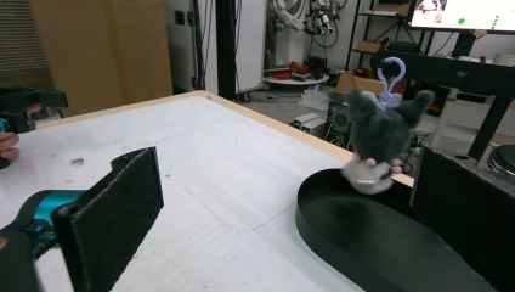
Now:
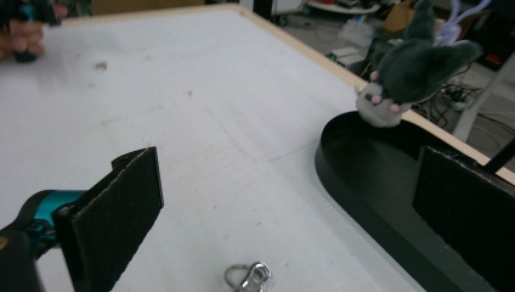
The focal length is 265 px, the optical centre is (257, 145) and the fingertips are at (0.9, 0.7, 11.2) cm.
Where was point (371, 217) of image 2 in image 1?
[360, 269]
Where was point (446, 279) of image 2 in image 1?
out of view
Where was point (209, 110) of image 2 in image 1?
[188, 189]
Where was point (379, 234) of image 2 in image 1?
[372, 286]
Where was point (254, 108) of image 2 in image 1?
[231, 181]
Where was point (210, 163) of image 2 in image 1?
[195, 241]
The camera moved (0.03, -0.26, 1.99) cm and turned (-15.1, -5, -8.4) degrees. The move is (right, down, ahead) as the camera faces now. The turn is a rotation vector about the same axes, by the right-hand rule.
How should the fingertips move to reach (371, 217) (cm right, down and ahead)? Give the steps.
In image 1: (360, 269)
Lens distortion: small
Corrected for the turn = (360, 269) rotated by (15.1, 5, 8.4) degrees = (363, 209)
Disparity in x = 363 − 371 = -8 px, too small to triangulate
Depth ≈ 23.4 cm
Right of the camera = (x − centre x) × depth / focal length = (371 − 257) × 23.4 / 265 = 10.1 cm
Down from the camera = (y − centre y) × depth / focal length = (217 − 145) × 23.4 / 265 = 6.4 cm
From the fingertips = (right, down, depth) − fingertips = (10.1, 6.4, 23.4) − (0.9, 0.7, 11.2) = (9.2, 5.7, 12.2) cm
Would closing now pinch that exact spot? no
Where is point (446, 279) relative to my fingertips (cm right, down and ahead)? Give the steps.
In image 1: out of view, so can't triangulate
Depth ≈ 19.3 cm
Right of the camera ≈ 13.9 cm
Down from the camera ≈ 9.9 cm
From the fingertips = (right, down, depth) − fingertips = (13.9, 9.9, 19.3) − (0.9, 0.7, 11.2) = (13.0, 9.2, 8.1) cm
Would closing now pinch that exact spot? no
